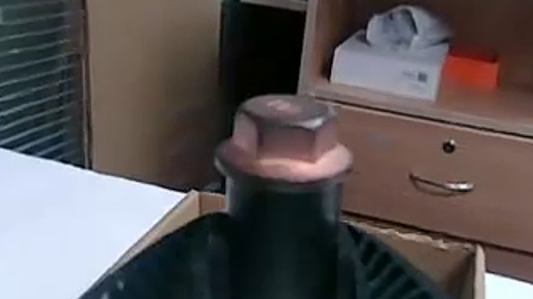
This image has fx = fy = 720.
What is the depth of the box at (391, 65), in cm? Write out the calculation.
Real span ≈ 14.9 cm
Endpoints: (334, 58), (440, 72)
Apparent span = √((440 − 334)² + (72 − 58)²) = 107 px
Depth = focal length × real span ÷ apparent span = 720 × 14.9 ÷ 107 = 100.3 cm
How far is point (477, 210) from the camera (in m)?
0.962
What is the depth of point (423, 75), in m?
1.011
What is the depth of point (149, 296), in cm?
10.0
